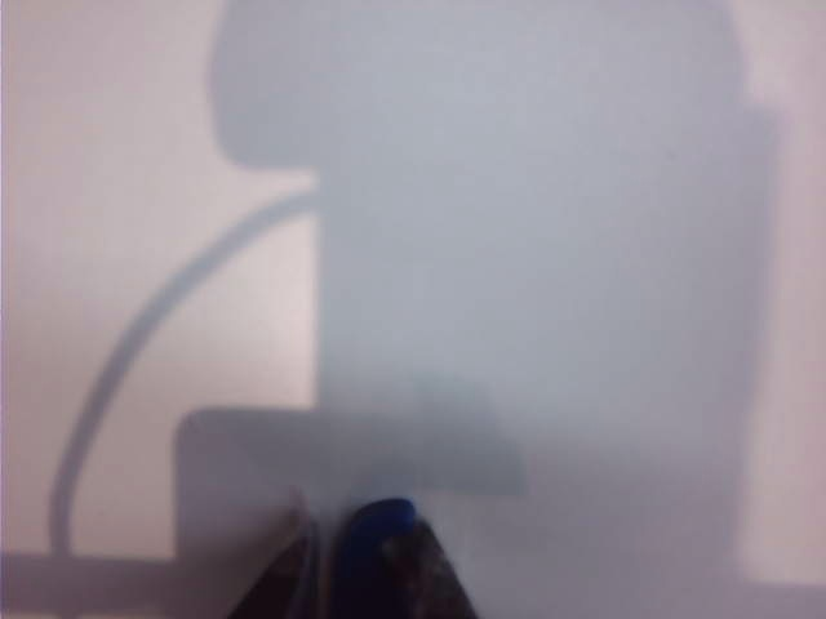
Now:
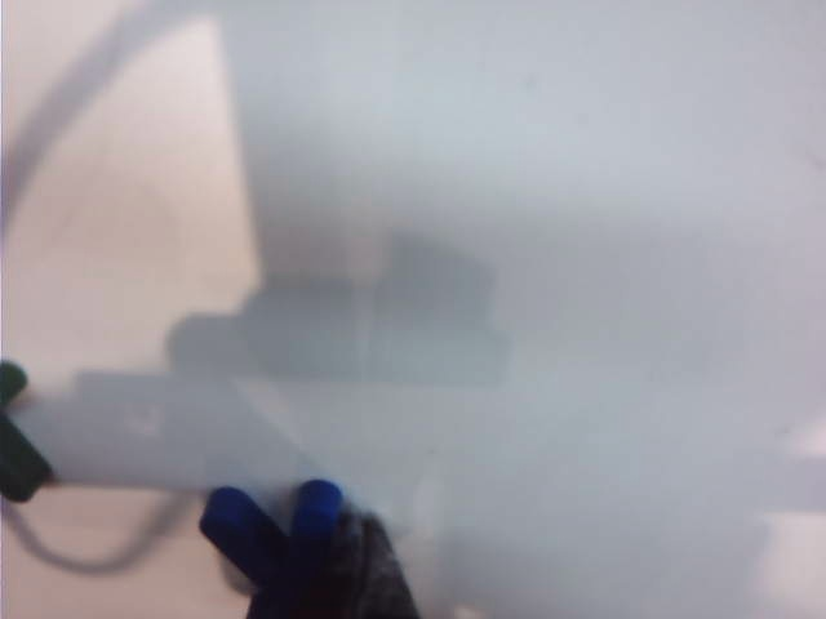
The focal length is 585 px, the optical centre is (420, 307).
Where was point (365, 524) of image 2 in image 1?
on the gripper
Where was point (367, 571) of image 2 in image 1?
on the gripper
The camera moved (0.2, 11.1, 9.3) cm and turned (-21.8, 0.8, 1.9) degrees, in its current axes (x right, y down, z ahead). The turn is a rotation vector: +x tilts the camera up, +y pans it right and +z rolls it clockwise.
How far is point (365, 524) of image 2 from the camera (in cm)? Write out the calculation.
Match in image 1: it moves with the camera, so can't triangulate
Depth by eye ~ 9.5 cm
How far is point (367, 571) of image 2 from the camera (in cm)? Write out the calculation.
Match in image 1: it moves with the camera, so can't triangulate
Depth by eye ~ 8.4 cm
